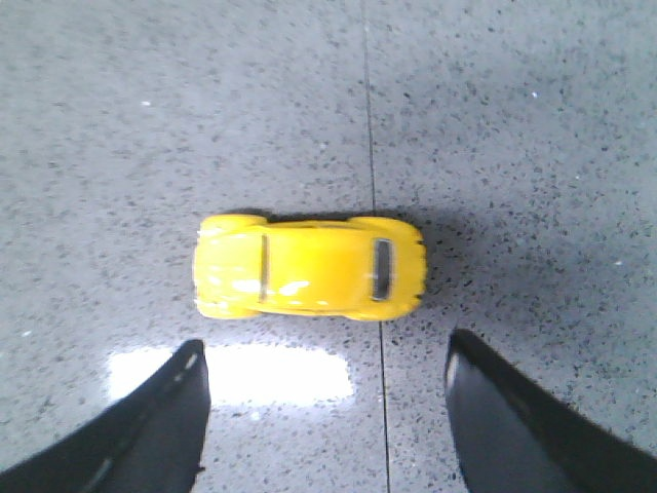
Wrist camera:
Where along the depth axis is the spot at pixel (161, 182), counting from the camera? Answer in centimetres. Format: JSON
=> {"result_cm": 25}
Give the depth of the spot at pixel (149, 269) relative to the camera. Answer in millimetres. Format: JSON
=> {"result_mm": 251}
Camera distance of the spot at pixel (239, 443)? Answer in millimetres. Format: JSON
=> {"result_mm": 245}
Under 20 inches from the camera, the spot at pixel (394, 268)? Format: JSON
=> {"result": true}
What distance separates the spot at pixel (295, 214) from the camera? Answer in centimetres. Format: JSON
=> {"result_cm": 25}
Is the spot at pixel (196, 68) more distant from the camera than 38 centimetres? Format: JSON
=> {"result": false}
